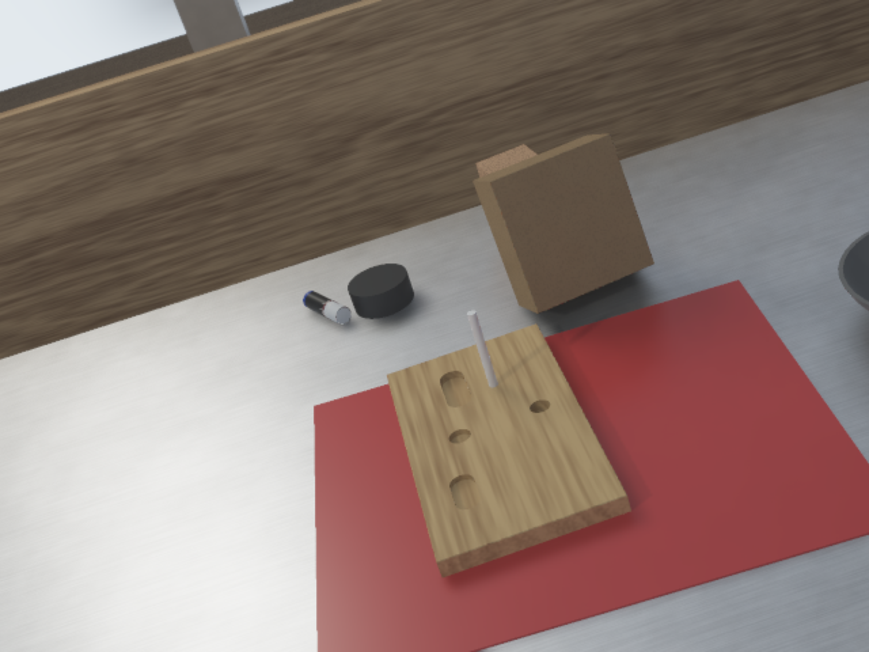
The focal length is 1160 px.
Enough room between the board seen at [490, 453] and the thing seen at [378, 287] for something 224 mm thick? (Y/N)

N

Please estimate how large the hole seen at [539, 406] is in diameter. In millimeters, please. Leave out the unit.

13

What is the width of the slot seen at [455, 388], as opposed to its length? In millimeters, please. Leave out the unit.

16

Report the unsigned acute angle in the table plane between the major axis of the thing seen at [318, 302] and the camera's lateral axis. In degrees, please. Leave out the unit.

53

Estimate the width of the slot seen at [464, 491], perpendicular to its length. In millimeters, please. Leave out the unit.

15

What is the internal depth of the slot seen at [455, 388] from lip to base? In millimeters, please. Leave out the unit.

6

